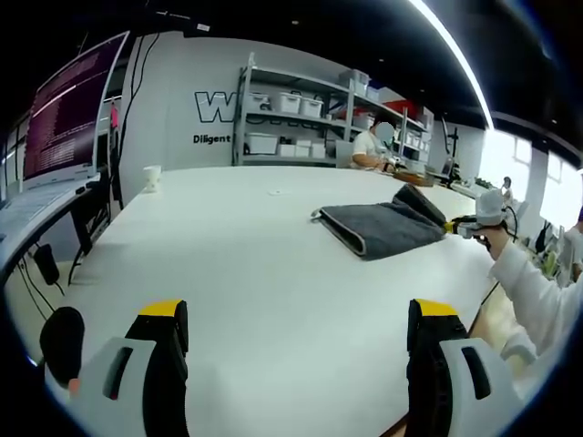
The surface at (340,106) sits deeper in the scene than the surface at (172,311), by 2.90 meters.
From the viewpoint of this photo, the surface at (349,127) is 2.52 meters away.
The distance from the camera to the surface at (225,63) is 1.93 meters.
Of the surface at (175,278) and the surface at (285,112), the camera is closer to the surface at (175,278).
The segment joining the surface at (172,311) and the surface at (340,106) has a length of 3.65 meters.
The actual distance between the surface at (175,278) and the surface at (209,193) is close to 0.40 meters.
The camera sees the surface at (209,193) at a depth of 0.56 meters.
